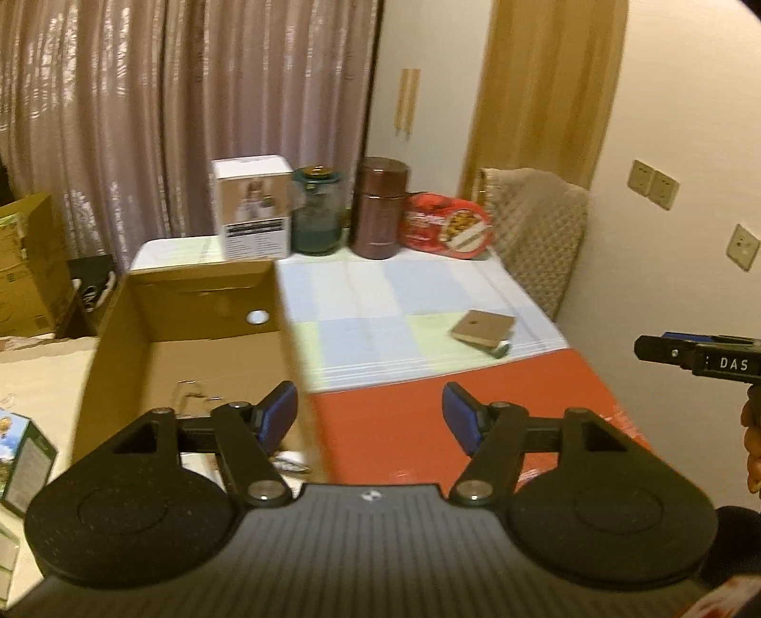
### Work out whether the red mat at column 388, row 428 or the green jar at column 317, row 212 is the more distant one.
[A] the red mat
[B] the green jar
B

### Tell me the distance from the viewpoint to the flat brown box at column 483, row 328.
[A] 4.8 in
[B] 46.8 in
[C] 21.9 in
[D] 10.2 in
C

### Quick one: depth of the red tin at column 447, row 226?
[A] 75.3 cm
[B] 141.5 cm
A

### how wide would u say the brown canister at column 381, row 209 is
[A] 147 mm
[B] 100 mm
B

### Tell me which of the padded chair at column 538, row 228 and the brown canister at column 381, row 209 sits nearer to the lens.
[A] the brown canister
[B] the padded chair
A

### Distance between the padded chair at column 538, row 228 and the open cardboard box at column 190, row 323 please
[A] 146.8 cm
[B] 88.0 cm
B

